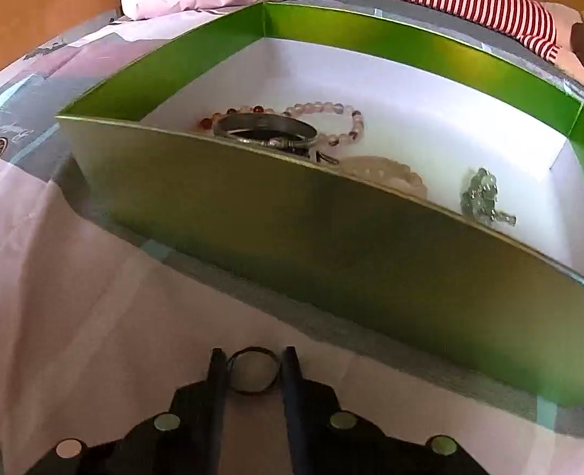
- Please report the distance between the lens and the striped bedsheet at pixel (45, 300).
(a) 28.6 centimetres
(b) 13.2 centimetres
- (b)
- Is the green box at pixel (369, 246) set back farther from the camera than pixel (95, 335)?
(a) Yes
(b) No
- (b)
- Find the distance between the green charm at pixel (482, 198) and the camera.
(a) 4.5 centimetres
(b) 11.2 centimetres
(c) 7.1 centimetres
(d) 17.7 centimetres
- (d)
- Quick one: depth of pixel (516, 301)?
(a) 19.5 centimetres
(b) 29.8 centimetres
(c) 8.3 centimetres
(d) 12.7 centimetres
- (c)
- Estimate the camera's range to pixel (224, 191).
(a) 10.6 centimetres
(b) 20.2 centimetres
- (a)
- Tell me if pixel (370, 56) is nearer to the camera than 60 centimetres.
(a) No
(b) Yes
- (b)
